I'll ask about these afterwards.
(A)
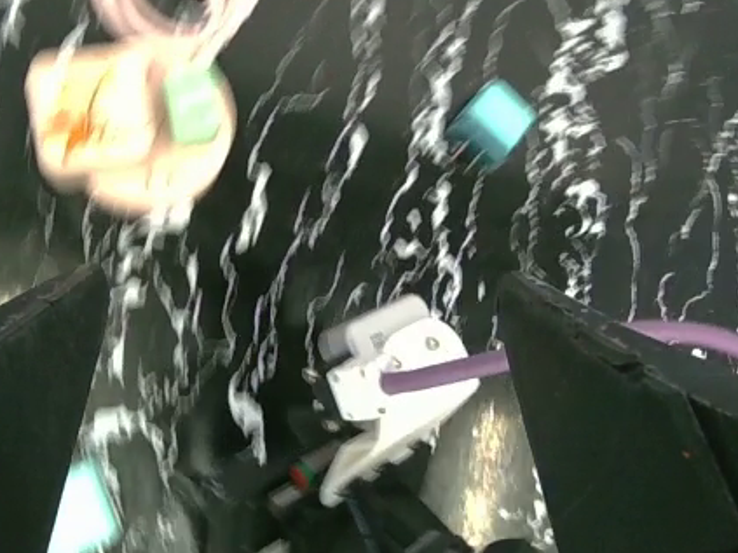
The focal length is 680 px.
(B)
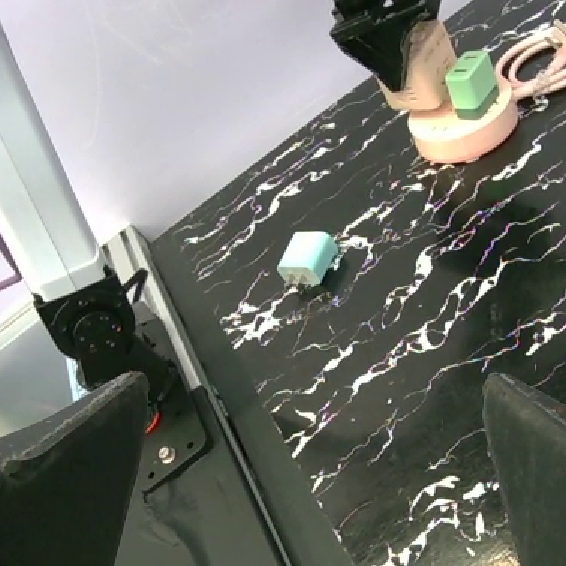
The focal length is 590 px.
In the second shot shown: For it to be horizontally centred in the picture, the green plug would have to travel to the left.
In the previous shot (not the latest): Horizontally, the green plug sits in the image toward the left.
